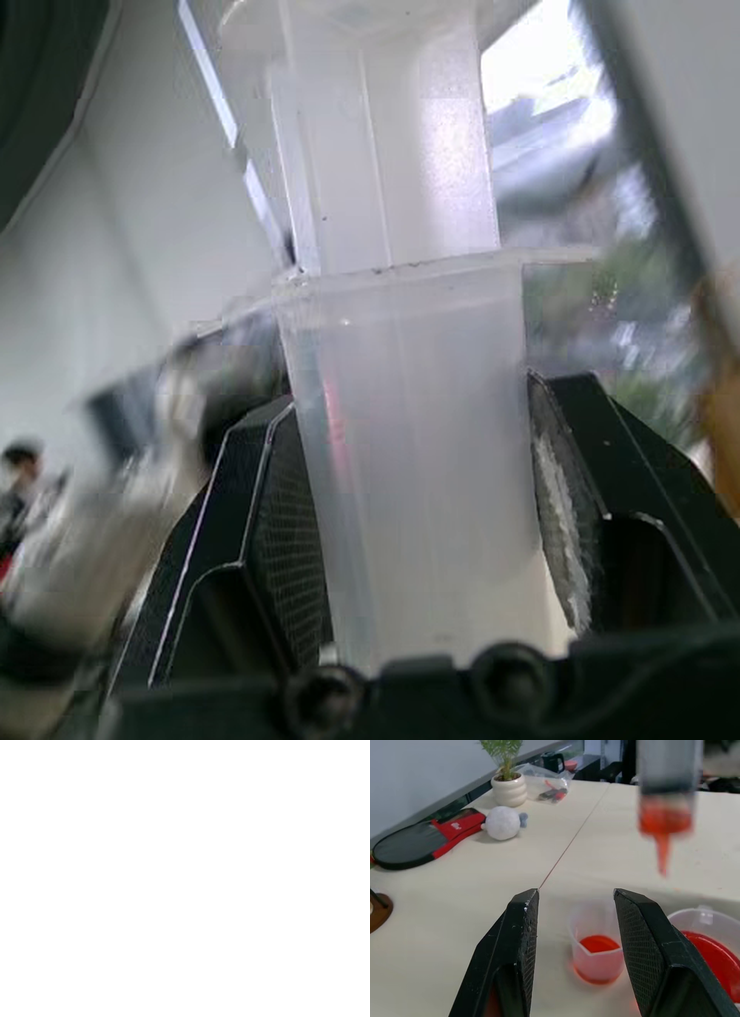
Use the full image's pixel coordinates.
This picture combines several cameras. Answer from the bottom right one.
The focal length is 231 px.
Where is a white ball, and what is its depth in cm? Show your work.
Position in the image: (503, 823)
Edges: (486, 817), (519, 829)
Apparent size = √((519 − 486)² + (829 − 817)²) = 35 px
Physical size ≈ 7.8 cm
Distance from the camera = focal length × physical size / apparent size = 231 × 7.8 / 35 = 51.5 cm
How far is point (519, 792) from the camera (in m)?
0.647
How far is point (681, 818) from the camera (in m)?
0.147
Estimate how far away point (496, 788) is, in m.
0.629
